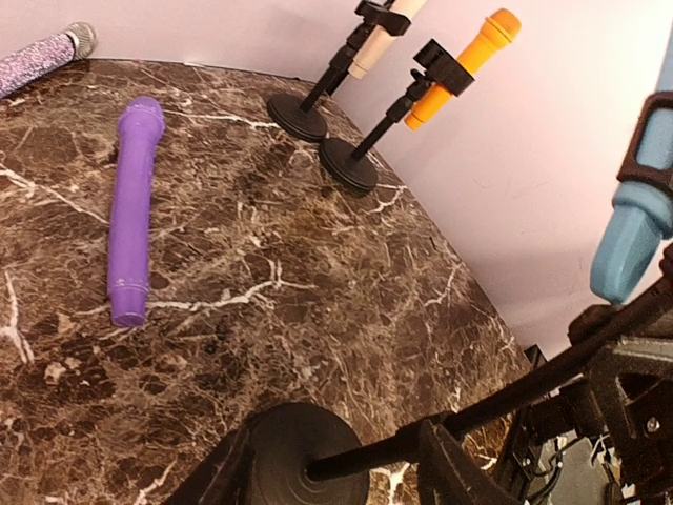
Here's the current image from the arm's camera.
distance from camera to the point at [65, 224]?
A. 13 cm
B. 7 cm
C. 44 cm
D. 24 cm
D
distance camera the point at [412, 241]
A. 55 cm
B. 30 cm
A
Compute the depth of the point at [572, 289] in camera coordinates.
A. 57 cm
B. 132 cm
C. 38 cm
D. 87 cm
A
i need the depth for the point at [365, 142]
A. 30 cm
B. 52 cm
B
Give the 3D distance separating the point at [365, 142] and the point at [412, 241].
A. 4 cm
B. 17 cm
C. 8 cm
B
